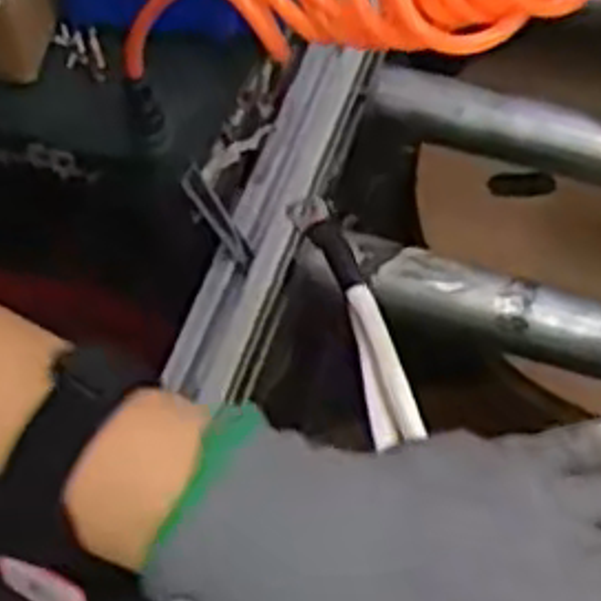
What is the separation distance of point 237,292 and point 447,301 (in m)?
0.129

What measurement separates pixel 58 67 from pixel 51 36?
0.023 m

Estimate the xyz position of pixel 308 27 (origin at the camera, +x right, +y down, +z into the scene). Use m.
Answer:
(0.003, -0.120, 0.545)

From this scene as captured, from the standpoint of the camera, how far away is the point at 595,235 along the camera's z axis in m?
0.982

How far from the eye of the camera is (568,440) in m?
0.389

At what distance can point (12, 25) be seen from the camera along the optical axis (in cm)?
77.3

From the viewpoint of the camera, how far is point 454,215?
3.336 ft

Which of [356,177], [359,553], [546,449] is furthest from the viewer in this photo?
[356,177]

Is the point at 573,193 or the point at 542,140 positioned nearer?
the point at 542,140

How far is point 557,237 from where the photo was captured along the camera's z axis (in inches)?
39.19

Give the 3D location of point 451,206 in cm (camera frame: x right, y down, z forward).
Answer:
(12.2, -7.6, 101.4)

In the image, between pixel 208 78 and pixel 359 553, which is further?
pixel 208 78

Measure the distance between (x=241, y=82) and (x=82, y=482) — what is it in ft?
1.605

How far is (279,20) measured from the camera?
1.820 ft

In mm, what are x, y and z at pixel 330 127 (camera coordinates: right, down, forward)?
(20, -116, 831)

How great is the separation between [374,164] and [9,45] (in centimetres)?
41.6

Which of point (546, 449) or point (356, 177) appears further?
point (356, 177)

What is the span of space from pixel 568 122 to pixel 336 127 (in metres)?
0.156

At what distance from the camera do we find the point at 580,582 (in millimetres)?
348

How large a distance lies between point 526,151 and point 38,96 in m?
0.333

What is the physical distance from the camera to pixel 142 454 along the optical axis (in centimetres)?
35.1

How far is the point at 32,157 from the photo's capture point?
784 millimetres

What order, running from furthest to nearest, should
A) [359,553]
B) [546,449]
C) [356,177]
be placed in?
[356,177] > [546,449] > [359,553]
